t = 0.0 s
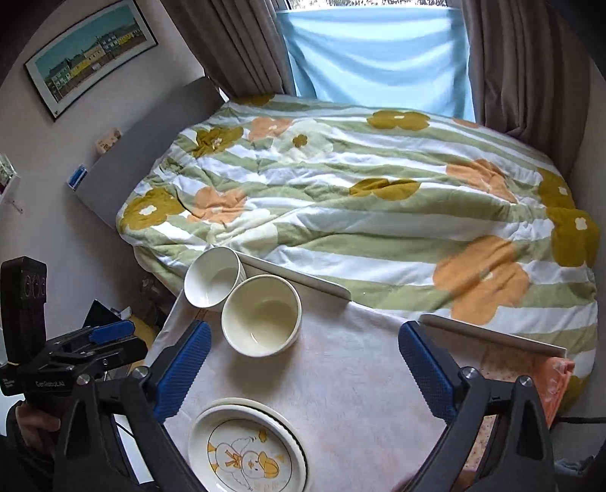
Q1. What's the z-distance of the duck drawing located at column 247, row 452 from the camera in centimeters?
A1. 22.6 cm.

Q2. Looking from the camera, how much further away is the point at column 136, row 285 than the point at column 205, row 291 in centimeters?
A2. 69.8 cm.

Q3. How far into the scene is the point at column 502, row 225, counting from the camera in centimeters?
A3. 46.2 cm.

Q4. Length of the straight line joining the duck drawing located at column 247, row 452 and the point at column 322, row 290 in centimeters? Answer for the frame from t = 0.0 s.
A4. 26.6 cm.

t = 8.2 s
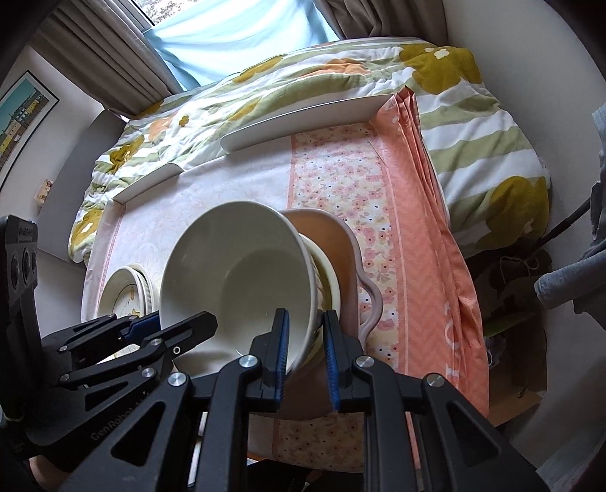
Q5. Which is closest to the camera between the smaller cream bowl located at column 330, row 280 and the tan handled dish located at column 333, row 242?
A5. The smaller cream bowl.

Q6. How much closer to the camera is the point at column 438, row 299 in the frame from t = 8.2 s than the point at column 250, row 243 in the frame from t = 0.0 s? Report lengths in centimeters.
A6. 47.2 cm.

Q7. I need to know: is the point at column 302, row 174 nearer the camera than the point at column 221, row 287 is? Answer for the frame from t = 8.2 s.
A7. Nope.

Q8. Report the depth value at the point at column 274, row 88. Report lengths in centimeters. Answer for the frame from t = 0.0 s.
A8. 114.3 cm.

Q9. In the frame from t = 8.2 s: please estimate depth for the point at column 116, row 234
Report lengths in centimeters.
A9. 41.0 cm.

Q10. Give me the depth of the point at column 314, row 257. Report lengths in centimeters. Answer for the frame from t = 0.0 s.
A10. 60.2 cm.

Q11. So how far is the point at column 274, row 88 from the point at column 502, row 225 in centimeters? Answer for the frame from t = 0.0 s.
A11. 137.9 cm.

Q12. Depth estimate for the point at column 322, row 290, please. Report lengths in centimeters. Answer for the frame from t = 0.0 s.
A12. 34.1 cm.

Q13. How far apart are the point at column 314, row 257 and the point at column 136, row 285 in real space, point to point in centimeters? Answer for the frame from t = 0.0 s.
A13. 113.2 cm.

